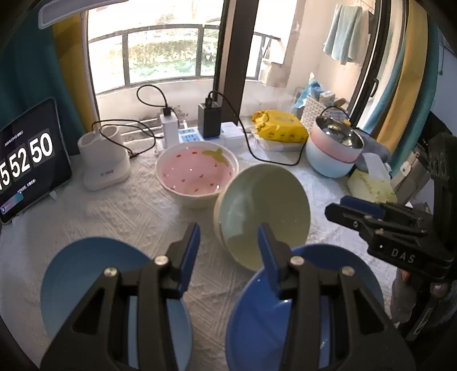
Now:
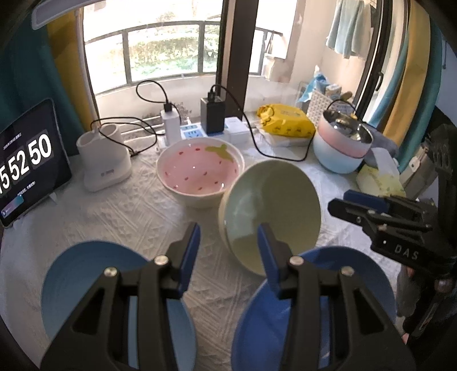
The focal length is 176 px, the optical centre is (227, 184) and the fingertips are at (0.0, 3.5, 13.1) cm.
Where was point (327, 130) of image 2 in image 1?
[319, 136]
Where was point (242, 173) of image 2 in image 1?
[236, 175]
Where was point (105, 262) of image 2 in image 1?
[104, 259]
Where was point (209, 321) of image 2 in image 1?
[204, 315]
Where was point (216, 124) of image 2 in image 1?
[212, 128]
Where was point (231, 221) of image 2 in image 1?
[225, 220]
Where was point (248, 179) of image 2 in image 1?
[242, 182]
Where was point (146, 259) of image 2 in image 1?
[144, 256]
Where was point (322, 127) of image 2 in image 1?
[314, 133]
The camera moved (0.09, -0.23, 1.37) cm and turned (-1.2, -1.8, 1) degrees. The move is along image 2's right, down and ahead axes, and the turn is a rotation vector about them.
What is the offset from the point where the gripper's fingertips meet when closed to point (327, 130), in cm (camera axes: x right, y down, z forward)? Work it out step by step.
In image 1: (319, 136)
Lens distortion: too large to triangulate
Depth ≈ 26.5 cm
Right of the camera ≈ 17.8 cm
Down from the camera ≈ -9.5 cm
Offset = (right, down, depth) - fingertips = (17.8, -9.5, 26.5) - (0.0, 3.5, 13.1) = (17.8, -13.0, 13.4) cm
Between the fingers? no
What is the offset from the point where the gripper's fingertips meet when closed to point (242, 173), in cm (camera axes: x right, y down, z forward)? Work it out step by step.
In image 1: (236, 175)
Lens distortion: small
Corrected for the turn = (236, 175) rotated by (1.2, 1.8, -1) degrees = (241, 171)
Shift in y = 171 - 173 = -2 px, too small to triangulate
Depth ≈ 15.2 cm
Right of the camera = (x - centre x) × depth / focal length = (242 - 227) × 15.2 / 176 = 1.3 cm
Down from the camera = (y - centre y) × depth / focal length = (173 - 184) × 15.2 / 176 = -0.9 cm
Offset = (right, down, depth) - fingertips = (1.3, -0.9, 15.2) - (0.0, 3.5, 13.1) = (1.3, -4.4, 2.1) cm
Between the fingers? no
